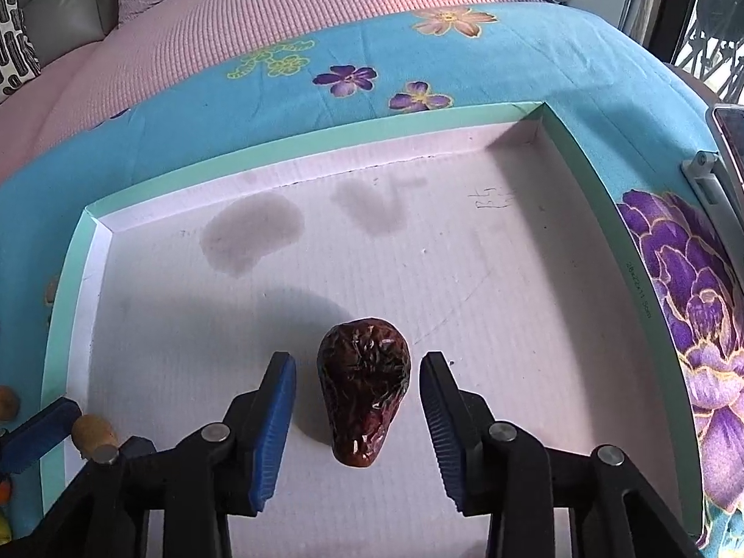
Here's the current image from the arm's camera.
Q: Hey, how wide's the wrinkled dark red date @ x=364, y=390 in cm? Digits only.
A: 3.1
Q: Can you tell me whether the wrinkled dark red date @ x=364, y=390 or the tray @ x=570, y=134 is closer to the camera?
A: wrinkled dark red date
